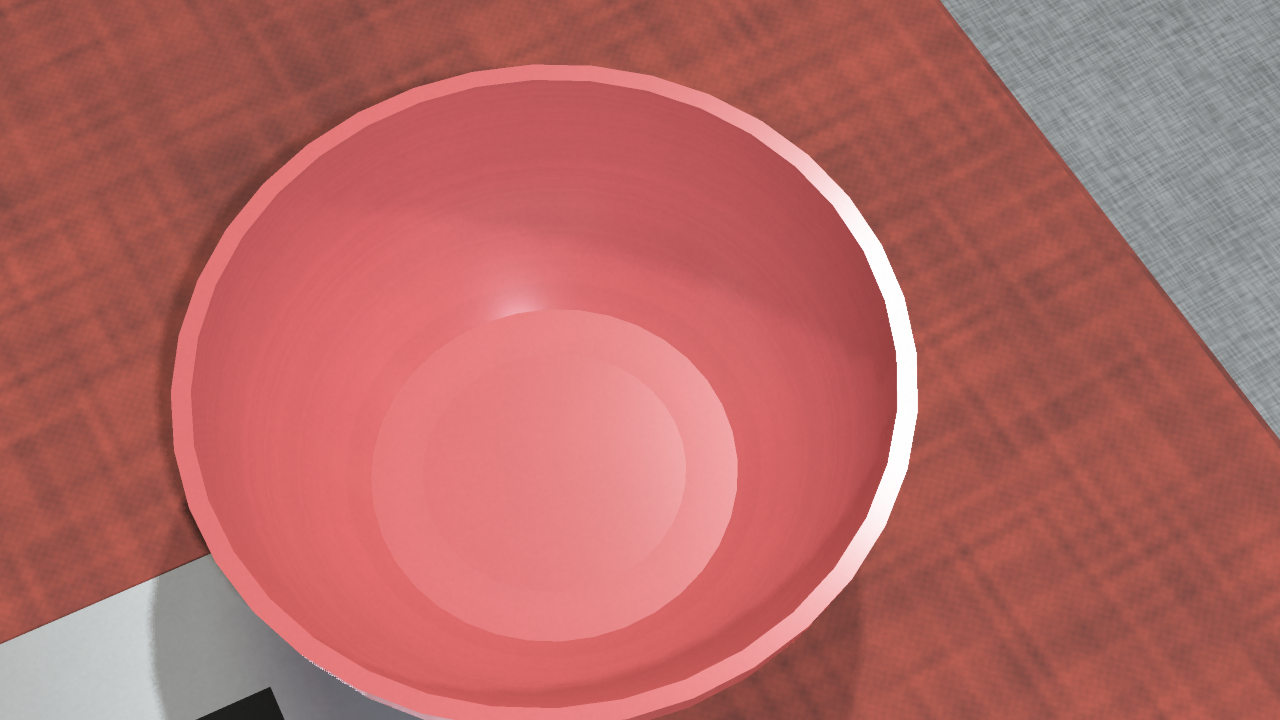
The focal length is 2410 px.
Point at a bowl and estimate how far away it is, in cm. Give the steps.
Pixel: (544, 397)
Endpoints: (171, 391), (916, 391)
Size in pixels = 916 - 171 = 745 px
Physical size ≈ 11.2 cm
Depth = focal length * physical size / size in pixels = 2410 * 11.2 / 745 = 36.2 cm
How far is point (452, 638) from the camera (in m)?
0.376
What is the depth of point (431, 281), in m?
0.403
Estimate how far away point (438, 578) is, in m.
0.384
